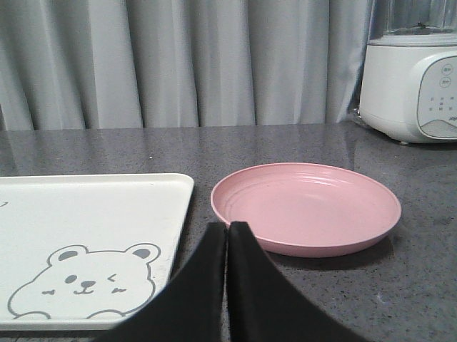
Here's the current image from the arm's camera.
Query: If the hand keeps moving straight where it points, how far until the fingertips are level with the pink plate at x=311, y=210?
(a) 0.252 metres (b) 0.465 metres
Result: a
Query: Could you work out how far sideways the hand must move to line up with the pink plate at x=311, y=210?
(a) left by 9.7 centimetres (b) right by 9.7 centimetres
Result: b
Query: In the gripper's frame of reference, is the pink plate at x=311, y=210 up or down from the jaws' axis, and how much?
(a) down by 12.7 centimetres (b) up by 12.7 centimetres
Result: a
